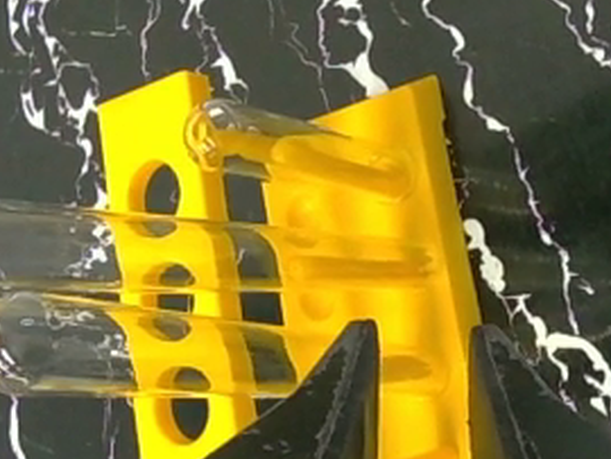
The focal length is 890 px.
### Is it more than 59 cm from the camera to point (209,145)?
no

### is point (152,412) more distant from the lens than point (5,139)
no

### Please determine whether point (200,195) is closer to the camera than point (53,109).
yes

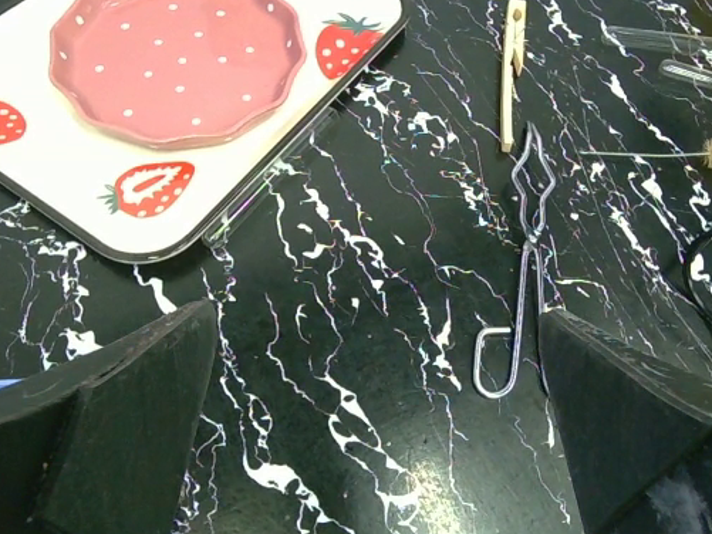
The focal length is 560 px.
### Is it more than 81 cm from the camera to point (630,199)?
no

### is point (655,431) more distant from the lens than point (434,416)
no

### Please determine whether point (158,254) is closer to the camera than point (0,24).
yes

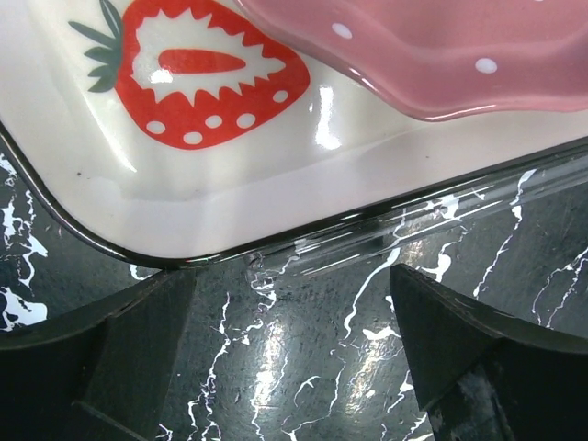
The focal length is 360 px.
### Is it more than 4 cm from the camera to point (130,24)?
yes

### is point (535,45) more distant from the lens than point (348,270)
no

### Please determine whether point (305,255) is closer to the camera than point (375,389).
yes

